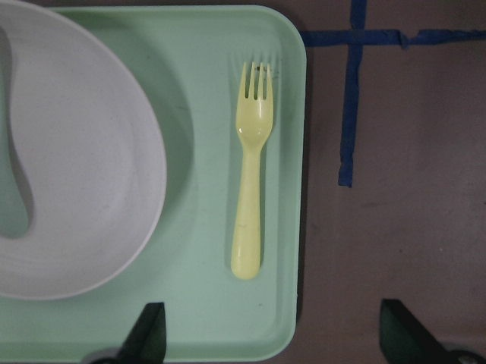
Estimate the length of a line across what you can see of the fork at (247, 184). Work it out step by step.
Physical size ≈ 15.6 cm
Opposite edges: (240, 277), (258, 67)
Size in the image = √((258 − 240)² + (277 − 67)²) = 211 px
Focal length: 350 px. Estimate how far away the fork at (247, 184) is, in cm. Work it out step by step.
Distance from the camera = focal length × physical size / size in the image = 350 × 15.6 / 211 = 25.9 cm
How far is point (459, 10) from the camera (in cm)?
23.0
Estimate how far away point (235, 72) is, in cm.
23.8
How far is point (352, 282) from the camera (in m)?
0.280
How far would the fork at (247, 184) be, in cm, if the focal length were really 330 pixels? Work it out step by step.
Distance from the camera = focal length × physical size / size in the image = 330 × 15.6 / 211 = 24.4 cm
